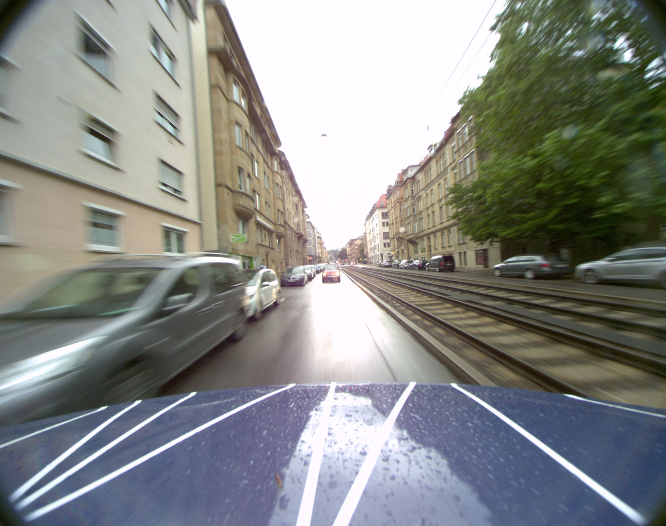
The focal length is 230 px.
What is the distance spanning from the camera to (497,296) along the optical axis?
28.2 feet

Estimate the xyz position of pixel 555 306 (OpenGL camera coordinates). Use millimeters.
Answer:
(6678, -1219, -7063)

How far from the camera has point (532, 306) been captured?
21.1 feet

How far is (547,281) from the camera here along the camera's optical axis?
41.4 feet

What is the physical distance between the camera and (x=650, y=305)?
5720 millimetres

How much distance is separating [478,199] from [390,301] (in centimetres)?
1758

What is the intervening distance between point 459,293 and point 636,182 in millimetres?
9097

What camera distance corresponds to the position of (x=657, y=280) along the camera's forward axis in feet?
27.3

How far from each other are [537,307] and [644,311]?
1.82m

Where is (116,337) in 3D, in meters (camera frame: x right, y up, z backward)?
(-2.10, -0.69, -2.25)

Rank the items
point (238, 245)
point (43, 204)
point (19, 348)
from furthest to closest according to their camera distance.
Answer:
point (238, 245), point (43, 204), point (19, 348)

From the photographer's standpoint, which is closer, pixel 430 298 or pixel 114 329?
pixel 114 329

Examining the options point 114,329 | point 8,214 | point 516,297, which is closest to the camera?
point 114,329

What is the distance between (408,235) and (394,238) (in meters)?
14.5

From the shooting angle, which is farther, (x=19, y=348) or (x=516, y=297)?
(x=516, y=297)

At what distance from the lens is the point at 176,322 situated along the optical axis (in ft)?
9.38

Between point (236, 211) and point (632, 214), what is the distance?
21235 millimetres

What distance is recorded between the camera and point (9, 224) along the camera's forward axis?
4.98m

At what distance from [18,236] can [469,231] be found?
22636mm

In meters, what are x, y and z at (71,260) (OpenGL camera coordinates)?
(-6.88, 0.14, -6.12)

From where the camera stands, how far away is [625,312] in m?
5.50

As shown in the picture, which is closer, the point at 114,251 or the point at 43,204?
the point at 43,204

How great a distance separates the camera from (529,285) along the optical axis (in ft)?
35.3
